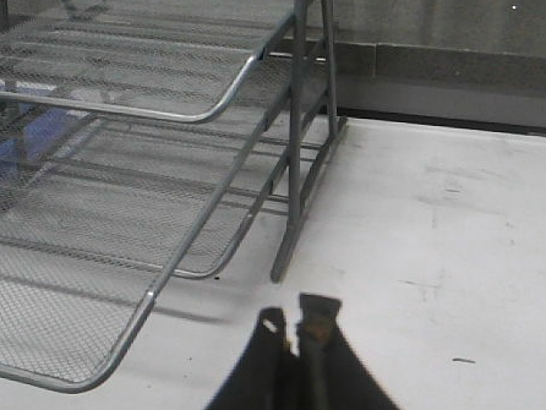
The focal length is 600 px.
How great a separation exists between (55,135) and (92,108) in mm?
272

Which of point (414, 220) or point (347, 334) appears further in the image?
point (414, 220)

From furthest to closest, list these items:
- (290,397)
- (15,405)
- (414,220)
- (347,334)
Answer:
(414,220) > (347,334) > (15,405) > (290,397)

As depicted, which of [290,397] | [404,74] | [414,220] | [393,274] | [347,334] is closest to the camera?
[290,397]

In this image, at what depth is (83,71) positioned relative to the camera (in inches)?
18.06

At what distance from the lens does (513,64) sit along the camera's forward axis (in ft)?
2.043

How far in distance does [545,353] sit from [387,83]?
1.176ft

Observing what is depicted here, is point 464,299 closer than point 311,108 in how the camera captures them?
Yes

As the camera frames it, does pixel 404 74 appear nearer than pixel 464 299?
No

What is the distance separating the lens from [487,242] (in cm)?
52.3

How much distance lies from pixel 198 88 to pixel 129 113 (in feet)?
0.168

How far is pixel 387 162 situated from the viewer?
63.6cm

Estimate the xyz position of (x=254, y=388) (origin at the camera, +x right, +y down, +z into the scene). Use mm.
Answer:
(-3, 25, 84)

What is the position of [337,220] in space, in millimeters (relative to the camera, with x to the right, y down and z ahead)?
(59, 15, 556)

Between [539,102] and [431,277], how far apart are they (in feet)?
0.912

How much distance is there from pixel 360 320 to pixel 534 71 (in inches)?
13.68

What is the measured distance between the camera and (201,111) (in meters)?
0.392

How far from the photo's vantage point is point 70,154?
65.0 cm

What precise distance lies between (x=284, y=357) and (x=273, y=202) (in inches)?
19.11

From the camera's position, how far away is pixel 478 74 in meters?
0.639

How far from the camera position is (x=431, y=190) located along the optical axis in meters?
0.591

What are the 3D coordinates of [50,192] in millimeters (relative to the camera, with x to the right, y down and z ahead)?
(-216, -12, 595)

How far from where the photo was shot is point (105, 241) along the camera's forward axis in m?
0.533
